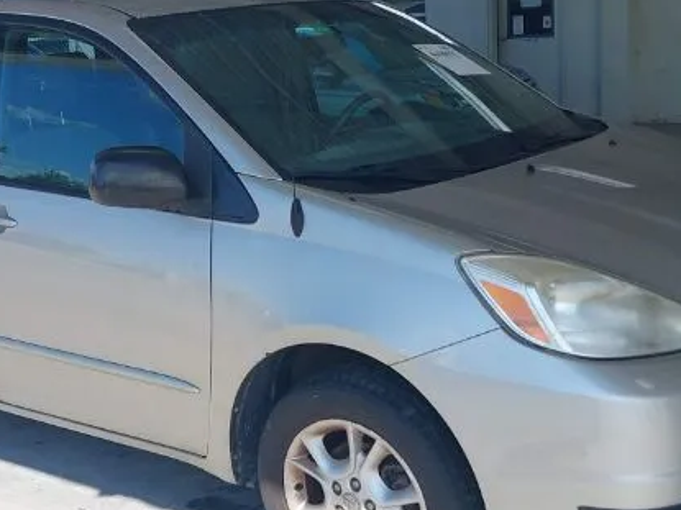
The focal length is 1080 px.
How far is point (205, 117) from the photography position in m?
3.32

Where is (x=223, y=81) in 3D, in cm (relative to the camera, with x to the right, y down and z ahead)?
(-38, -56, 349)

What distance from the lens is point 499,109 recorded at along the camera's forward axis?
13.2 ft

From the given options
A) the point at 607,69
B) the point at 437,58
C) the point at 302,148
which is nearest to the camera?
the point at 302,148

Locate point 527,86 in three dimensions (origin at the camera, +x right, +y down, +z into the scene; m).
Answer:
(0.76, -0.69, 4.50)

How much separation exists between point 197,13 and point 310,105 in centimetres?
58

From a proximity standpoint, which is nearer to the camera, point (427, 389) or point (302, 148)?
point (427, 389)

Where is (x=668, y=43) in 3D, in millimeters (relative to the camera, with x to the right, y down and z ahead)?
(3832, -2470, 13060)

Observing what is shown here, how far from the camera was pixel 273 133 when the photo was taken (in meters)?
3.36

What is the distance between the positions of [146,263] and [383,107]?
98 cm

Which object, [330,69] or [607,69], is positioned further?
[607,69]

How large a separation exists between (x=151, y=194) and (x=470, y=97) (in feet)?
4.46

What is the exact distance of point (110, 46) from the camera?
3.54 m

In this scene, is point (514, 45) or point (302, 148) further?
point (514, 45)

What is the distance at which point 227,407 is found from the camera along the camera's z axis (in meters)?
3.29

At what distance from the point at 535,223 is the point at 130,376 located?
54.7 inches

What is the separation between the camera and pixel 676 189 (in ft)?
11.4

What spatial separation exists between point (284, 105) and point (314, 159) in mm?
292

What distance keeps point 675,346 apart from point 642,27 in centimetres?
1120

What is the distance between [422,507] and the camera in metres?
2.94

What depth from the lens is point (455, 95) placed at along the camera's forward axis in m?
3.95

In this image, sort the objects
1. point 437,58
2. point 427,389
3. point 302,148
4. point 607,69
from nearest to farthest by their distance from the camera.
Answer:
1. point 427,389
2. point 302,148
3. point 437,58
4. point 607,69

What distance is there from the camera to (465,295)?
9.15 feet
